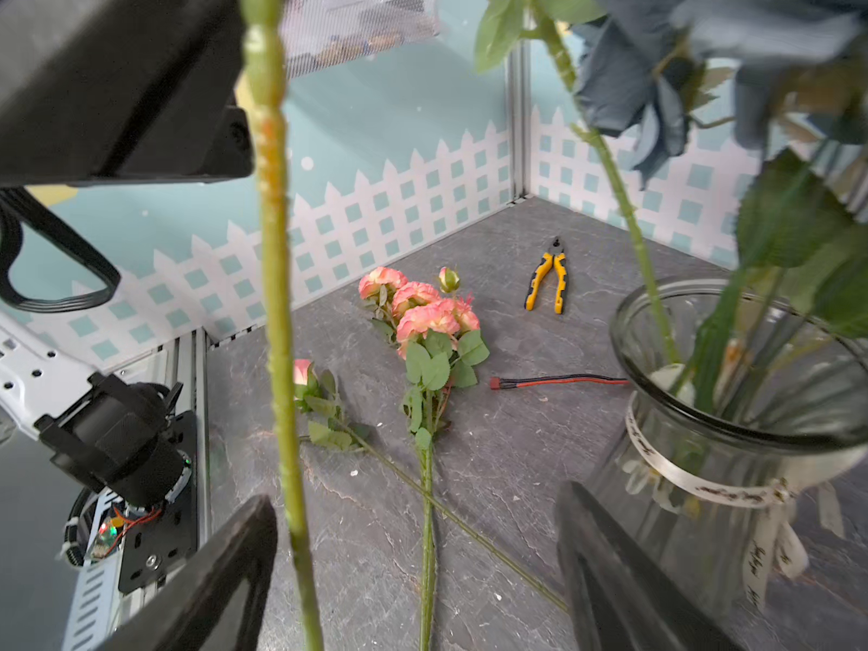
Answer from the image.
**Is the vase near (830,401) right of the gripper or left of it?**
Right, I think.

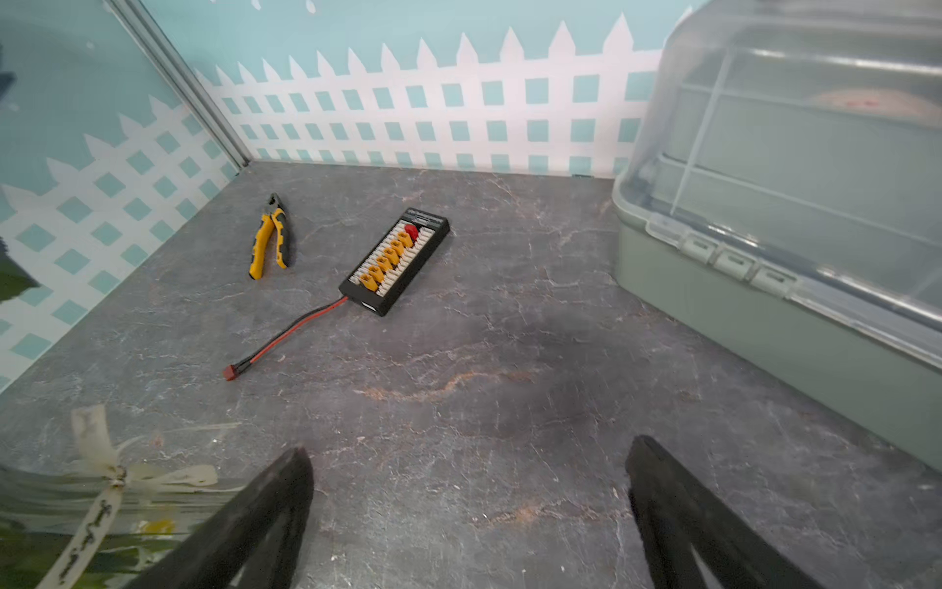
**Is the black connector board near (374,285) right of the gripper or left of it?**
Left, I think.

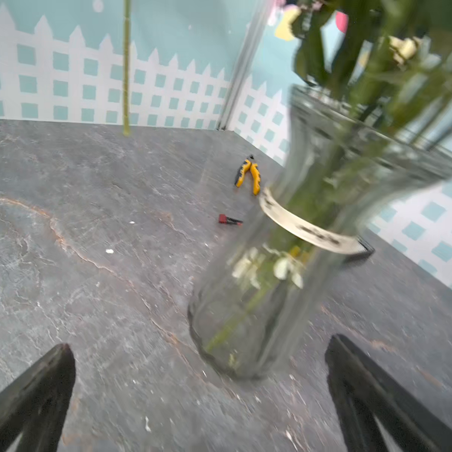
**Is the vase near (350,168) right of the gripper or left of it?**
Right, I think.

